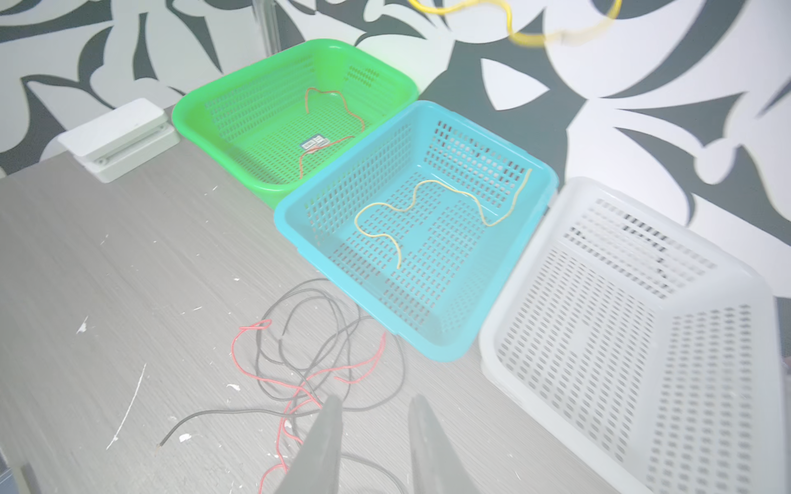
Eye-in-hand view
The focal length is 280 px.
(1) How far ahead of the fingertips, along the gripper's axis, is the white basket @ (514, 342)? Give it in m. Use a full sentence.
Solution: In the pointing direction, the distance still to close between the jaws and the white basket @ (514, 342) is 0.22 m.
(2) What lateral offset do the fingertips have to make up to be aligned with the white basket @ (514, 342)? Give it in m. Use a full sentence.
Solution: The off-center distance of the white basket @ (514, 342) from the gripper centerline is 0.18 m to the right.
